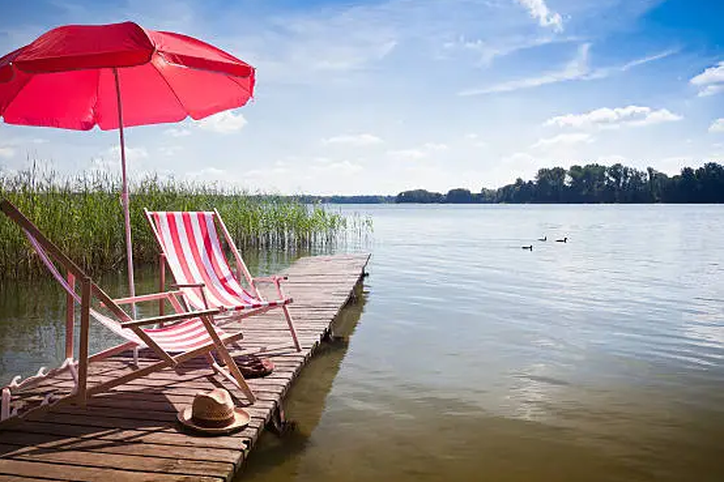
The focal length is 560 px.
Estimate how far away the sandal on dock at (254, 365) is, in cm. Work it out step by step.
Edge pixels: (237, 367), (273, 364)
Real size ≈ 23.3 cm
Apparent size = √((273 - 237)² + (367 - 364)²) = 36 px
Distance = focal length · real size / apparent size = 560 · 23.3 / 36 = 362.4 cm
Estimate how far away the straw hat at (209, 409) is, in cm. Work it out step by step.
Edge pixels: (177, 415), (250, 415)
Real size ≈ 35.0 cm
Apparent size = 250 - 177 = 73 px
Distance = focal length · real size / apparent size = 560 · 35.0 / 73 = 268.5 cm
